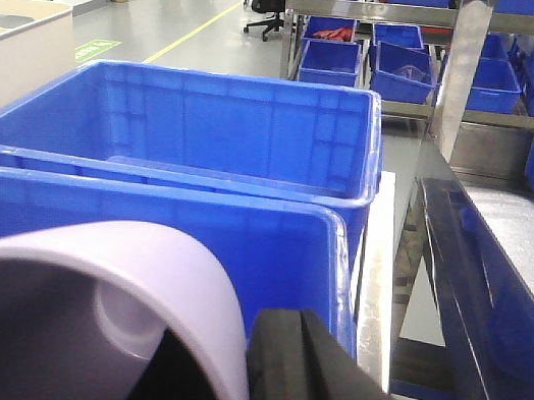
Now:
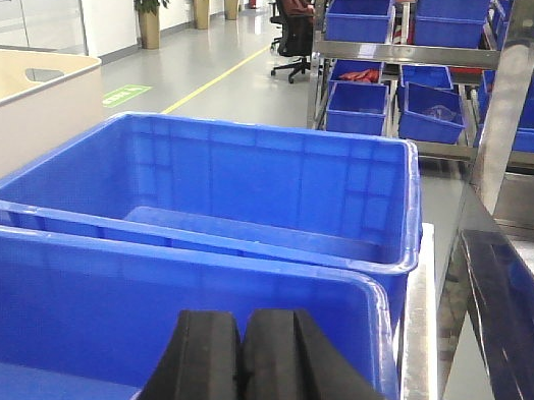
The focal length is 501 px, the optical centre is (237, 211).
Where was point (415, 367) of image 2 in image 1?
[372, 298]
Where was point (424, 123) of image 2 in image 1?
[394, 83]
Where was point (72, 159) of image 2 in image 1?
[47, 104]
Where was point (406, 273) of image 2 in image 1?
[364, 207]
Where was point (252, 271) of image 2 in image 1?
[224, 205]
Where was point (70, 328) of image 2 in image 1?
hidden
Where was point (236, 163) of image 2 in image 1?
[209, 112]
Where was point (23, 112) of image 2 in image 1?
out of view
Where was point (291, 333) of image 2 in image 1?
on the gripper
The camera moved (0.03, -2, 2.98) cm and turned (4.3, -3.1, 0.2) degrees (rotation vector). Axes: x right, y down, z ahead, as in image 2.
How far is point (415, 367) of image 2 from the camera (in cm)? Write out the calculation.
In image 1: (372, 298)
Lens distortion: small
Without the rotation = (372, 298) rotated by (-4.3, 3.1, -0.2) degrees = (404, 339)
Parallax in y = 339 - 367 = -28 px
Pixels from centre = 339 - 211 = 128 px
Depth = (focal length × move down - pixels from centre × move ahead) / parallax = (501 × (-2) - 128 × 2.98) / (-28) = (-1002 - 381.44) / (-28) = -1383.44 / (-28) = 49.4 cm
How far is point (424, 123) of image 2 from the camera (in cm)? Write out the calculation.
In image 1: (394, 83)
Lens distortion: small
Without the rotation = (394, 83) rotated by (-4.3, 3.1, -0.2) degrees = (421, 120)
Parallax in x = 421 - 424 = -3 px, too small to triangulate
Depth ≈ 280.7 cm
